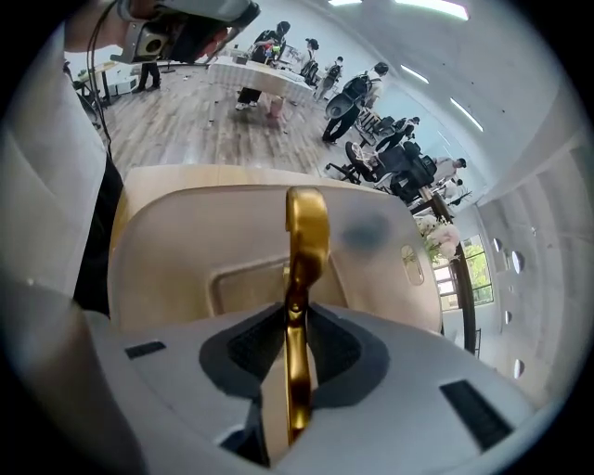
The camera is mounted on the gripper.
distance from camera to the spot at <412, 171>: 1.62 m.
distance from camera to the spot at <256, 180>: 0.38 m.
distance from camera to the spot at <206, 117>: 1.35 m.
distance from camera to the spot at <192, 147>: 1.13 m.
